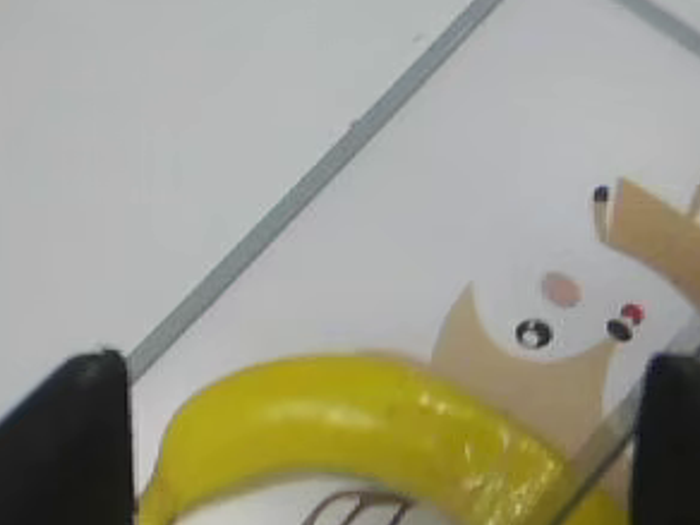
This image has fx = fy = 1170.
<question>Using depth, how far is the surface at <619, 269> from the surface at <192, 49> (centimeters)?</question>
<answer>16.3 centimeters</answer>
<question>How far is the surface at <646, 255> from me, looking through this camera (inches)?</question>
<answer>14.7 inches</answer>
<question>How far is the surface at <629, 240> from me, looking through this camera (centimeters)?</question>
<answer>37.6 centimeters</answer>
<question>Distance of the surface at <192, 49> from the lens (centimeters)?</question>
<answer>40.6 centimeters</answer>
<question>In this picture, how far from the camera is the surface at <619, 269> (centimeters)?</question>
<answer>37.3 centimeters</answer>
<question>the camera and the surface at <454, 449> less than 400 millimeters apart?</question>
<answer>Yes</answer>
